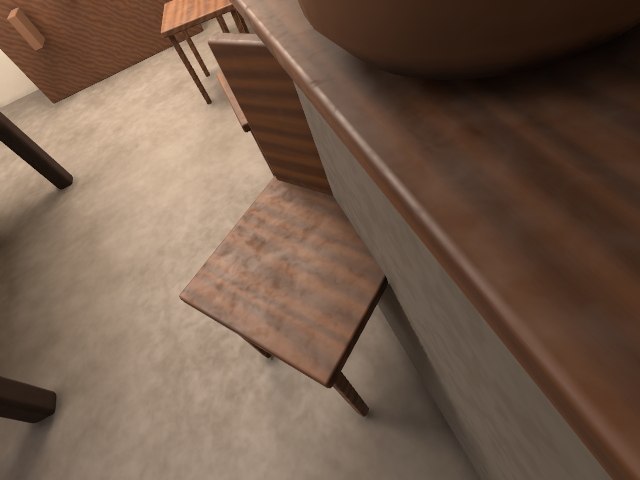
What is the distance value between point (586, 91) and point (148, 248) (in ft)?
5.590

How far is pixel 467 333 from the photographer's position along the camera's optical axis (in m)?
0.406

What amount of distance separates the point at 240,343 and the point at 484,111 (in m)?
1.134

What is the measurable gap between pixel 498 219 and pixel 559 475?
0.885 ft

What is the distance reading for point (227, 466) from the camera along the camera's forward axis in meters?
1.056

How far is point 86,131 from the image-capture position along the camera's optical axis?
8.267ft

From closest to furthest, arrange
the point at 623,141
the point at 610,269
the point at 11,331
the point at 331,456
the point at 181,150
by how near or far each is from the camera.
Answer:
1. the point at 610,269
2. the point at 623,141
3. the point at 331,456
4. the point at 11,331
5. the point at 181,150

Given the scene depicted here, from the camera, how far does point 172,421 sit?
1176 millimetres

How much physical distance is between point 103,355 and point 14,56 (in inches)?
101.37

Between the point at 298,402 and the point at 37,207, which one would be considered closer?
the point at 298,402

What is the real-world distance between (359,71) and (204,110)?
6.789ft

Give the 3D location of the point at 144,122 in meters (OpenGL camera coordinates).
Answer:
(-1.139, 0.763, -2.374)

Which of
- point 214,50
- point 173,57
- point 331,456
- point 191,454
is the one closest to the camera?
point 214,50

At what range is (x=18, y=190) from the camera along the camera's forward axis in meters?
2.299

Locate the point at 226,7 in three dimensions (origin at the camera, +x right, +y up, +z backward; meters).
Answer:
(-0.483, 1.201, -1.890)

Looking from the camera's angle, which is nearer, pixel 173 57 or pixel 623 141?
pixel 623 141

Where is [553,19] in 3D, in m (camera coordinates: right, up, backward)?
(0.177, 0.168, -0.278)

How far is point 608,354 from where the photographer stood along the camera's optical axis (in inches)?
7.98

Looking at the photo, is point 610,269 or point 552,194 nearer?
point 610,269

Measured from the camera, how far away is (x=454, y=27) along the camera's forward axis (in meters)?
0.294

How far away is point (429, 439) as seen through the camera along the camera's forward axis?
0.964 meters

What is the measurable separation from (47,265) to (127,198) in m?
0.491

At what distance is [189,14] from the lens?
6.405 feet
